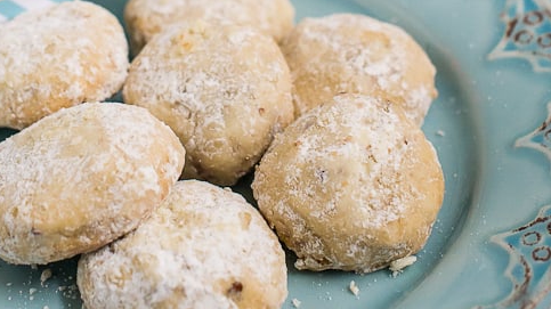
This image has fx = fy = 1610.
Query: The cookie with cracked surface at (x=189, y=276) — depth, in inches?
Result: 14.2in.
